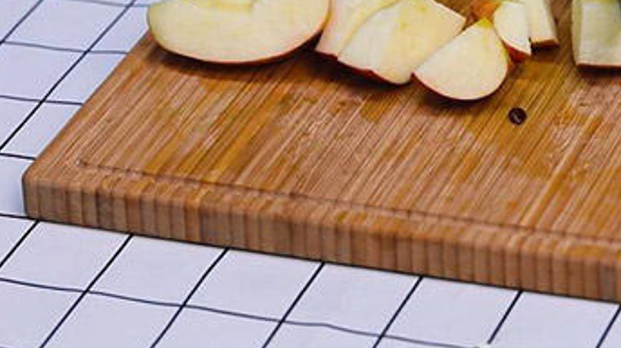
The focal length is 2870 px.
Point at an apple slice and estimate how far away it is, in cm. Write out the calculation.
Position in the image: (244, 18)
Endpoints: (154, 35), (327, 2)
Size in the image = sqrt((327 - 154)^2 + (35 - 2)^2) = 176 px
Actual size: about 7.1 cm
Depth = focal length * actual size / size in the image = 2870 * 7.1 / 176 = 115.8 cm
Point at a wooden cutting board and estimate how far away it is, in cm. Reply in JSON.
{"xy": [441, 157], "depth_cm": 109.9}
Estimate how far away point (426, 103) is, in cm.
113.1
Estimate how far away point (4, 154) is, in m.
1.15
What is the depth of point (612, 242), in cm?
105.0
